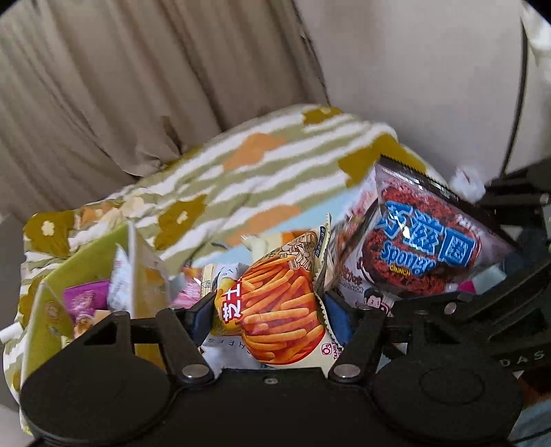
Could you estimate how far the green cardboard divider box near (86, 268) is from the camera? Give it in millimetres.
354 mm.
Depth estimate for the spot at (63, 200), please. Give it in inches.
45.0 in.
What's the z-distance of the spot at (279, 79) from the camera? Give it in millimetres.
1200 mm.
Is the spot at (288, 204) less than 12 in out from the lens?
No.
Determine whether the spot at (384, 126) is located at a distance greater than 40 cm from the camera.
Yes.
